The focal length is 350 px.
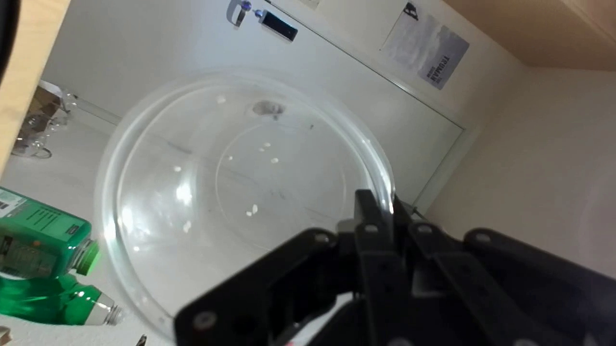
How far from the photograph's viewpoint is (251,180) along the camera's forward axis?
7.91 inches

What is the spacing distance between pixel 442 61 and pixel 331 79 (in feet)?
2.169

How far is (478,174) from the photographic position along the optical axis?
2.155m

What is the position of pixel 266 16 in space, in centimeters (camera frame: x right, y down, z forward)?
(-22.9, -82.9, 185.3)

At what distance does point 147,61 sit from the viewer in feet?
6.124

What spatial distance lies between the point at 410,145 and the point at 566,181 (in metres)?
0.849

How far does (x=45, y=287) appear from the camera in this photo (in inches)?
22.52

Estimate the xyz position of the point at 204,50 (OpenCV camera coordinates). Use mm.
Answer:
(-565, -656, 1877)

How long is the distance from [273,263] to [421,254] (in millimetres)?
47

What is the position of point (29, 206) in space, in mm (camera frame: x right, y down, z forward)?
(-452, 52, 570)

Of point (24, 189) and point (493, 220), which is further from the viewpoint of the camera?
point (493, 220)

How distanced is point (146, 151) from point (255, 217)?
68 millimetres

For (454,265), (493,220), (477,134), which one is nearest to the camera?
(454,265)

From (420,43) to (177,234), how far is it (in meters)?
2.098

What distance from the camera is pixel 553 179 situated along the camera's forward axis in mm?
1704

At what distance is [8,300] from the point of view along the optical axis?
1.830 ft

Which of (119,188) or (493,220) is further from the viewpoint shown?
(493,220)

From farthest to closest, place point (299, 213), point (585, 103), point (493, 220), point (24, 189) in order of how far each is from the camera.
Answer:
point (493, 220) → point (585, 103) → point (24, 189) → point (299, 213)

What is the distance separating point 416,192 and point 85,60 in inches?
82.00

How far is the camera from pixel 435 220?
2338 mm

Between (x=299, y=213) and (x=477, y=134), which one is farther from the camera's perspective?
(x=477, y=134)

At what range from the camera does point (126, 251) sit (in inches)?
6.93

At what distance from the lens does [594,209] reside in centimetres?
148.2
